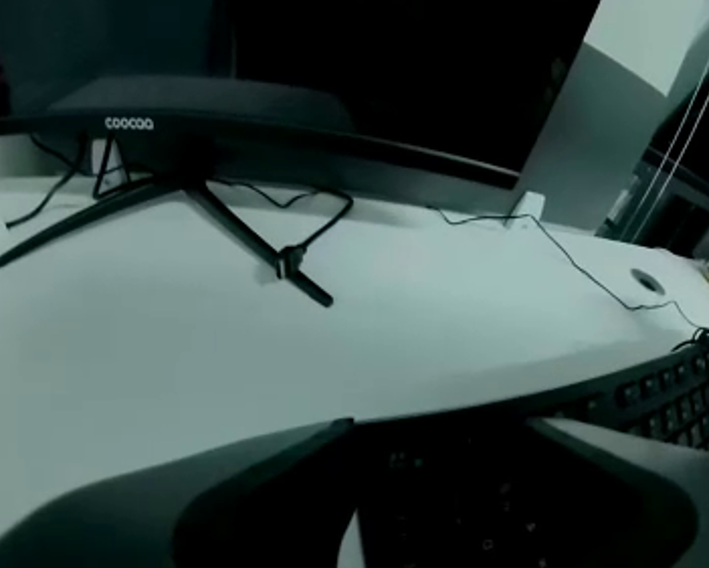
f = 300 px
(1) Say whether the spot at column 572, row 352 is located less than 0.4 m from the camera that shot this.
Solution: Yes
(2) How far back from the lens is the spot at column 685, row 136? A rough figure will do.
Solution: 0.53 m
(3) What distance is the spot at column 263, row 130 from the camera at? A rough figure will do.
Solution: 0.21 m
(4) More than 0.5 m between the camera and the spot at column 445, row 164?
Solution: No
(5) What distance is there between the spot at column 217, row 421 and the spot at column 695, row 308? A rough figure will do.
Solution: 0.62 m
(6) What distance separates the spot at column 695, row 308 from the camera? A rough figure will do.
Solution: 0.29 m
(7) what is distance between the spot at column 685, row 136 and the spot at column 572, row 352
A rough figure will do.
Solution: 1.01 m
